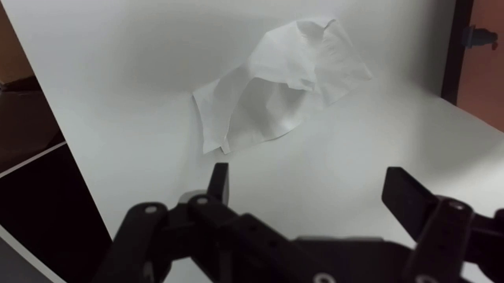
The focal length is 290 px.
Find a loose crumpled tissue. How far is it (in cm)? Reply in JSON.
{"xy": [283, 59], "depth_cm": 34.3}
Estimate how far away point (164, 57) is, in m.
0.364
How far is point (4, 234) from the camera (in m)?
0.859
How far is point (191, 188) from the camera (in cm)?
43.9
